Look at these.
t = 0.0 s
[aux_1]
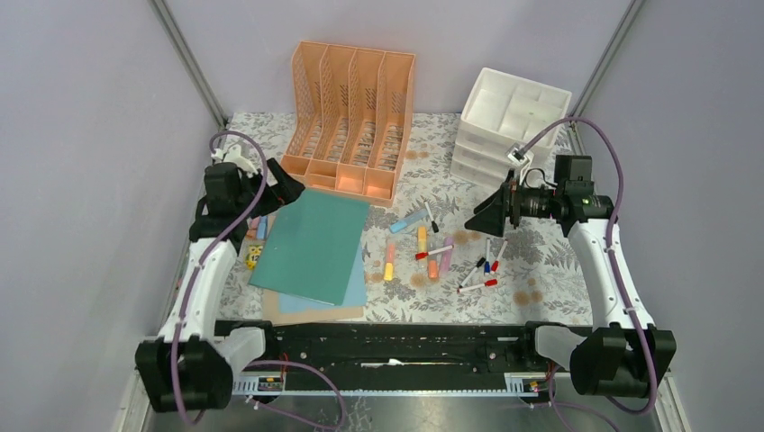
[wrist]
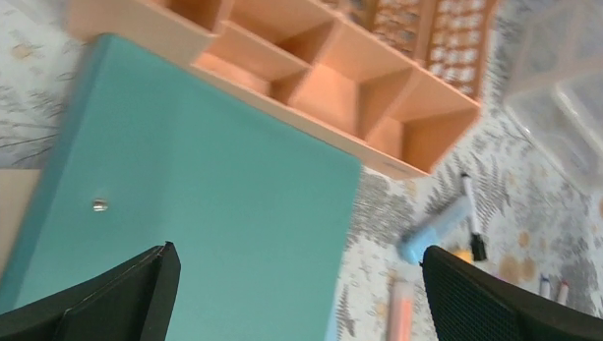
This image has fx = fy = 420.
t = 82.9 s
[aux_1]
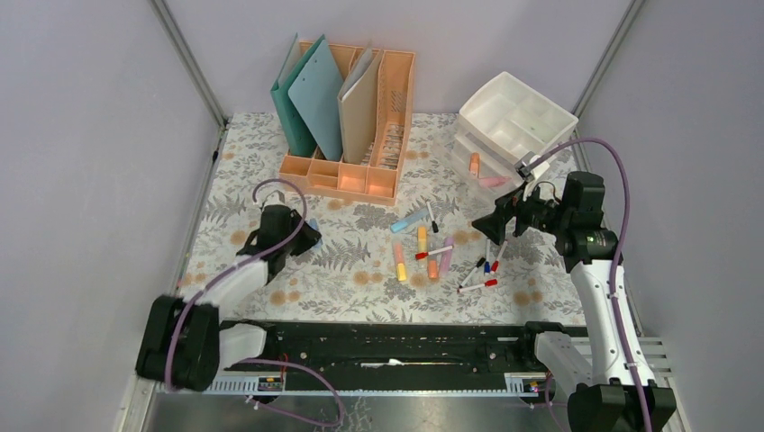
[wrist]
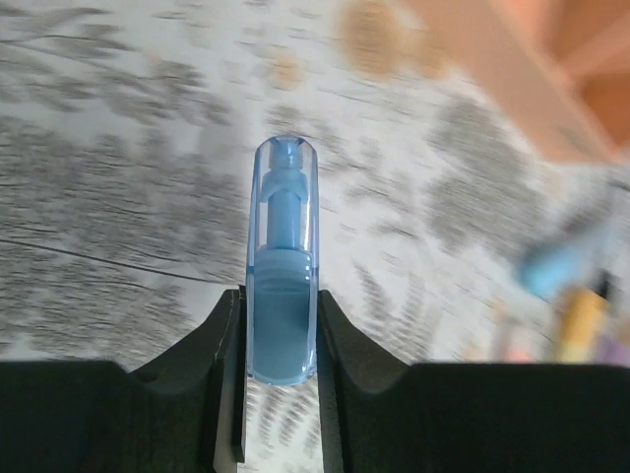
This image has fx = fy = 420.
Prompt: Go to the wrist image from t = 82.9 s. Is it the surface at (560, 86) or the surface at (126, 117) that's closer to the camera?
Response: The surface at (126, 117)

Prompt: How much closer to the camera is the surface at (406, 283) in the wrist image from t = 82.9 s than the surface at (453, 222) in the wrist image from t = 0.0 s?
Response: 8.7 inches

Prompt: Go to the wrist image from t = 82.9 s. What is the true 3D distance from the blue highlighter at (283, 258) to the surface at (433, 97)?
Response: Approximately 5.6 inches

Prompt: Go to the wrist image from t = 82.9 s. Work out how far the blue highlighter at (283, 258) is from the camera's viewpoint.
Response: Approximately 5.4 inches

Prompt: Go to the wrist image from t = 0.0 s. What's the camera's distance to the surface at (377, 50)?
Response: Approximately 13.4 inches

